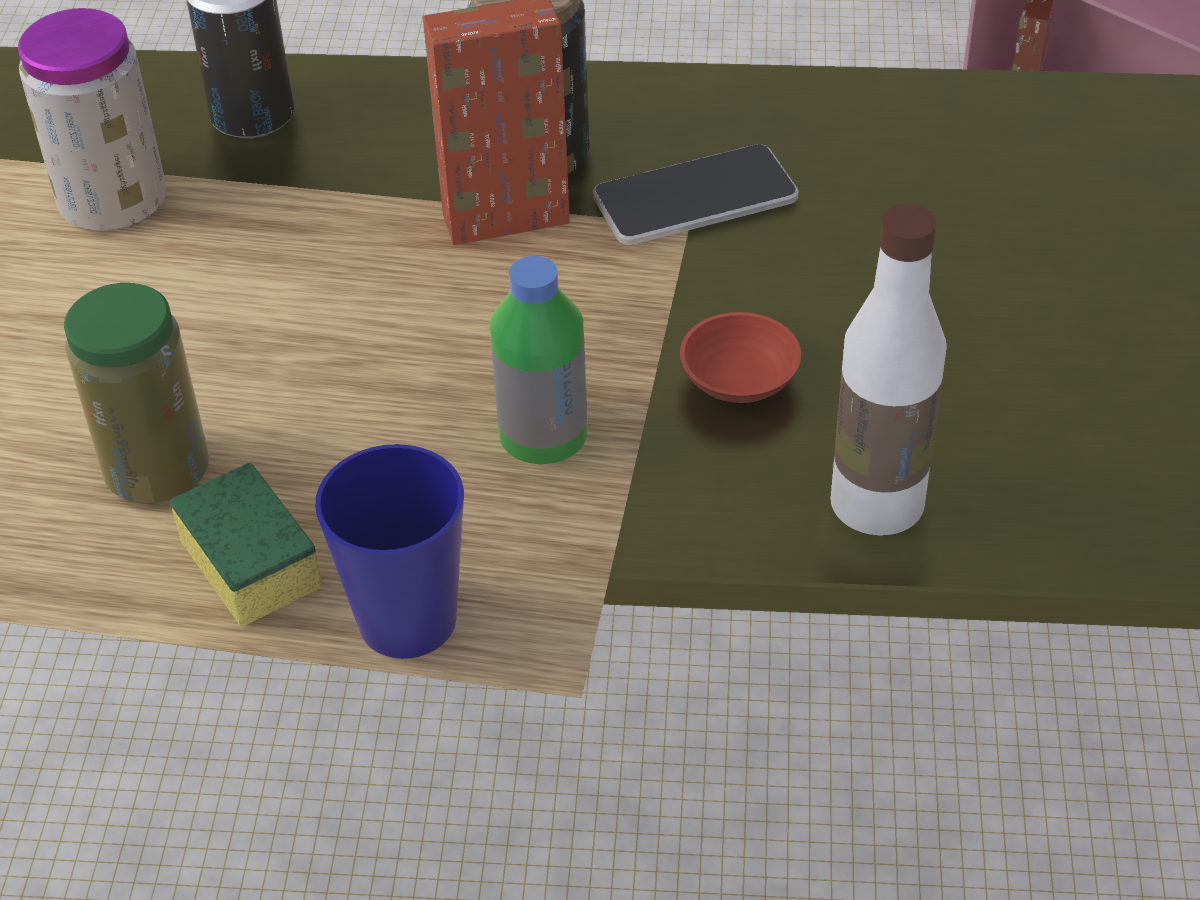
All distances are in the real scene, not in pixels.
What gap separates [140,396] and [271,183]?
34.7 centimetres

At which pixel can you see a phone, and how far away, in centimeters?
(694, 194), 149.3 centimeters

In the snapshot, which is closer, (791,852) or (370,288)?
(370,288)

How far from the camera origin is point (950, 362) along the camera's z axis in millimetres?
1375

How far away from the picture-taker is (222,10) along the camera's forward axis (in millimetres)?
1479

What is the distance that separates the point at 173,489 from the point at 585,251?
0.36 metres

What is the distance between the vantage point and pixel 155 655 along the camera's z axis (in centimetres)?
233.8

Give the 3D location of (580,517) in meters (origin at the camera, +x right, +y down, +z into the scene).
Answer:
(-0.012, 0.043, 1.284)

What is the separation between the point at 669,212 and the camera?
147.9 cm

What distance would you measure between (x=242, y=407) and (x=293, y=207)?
0.21 metres

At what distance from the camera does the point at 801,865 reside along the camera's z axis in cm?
212.3

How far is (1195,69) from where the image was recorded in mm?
2897

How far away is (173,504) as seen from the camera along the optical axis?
4.089ft

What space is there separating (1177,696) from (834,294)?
3.420 ft

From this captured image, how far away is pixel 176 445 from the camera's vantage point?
4.165 ft

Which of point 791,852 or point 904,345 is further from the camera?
point 791,852

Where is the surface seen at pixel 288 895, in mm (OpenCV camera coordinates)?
(-327, 468, 2112)
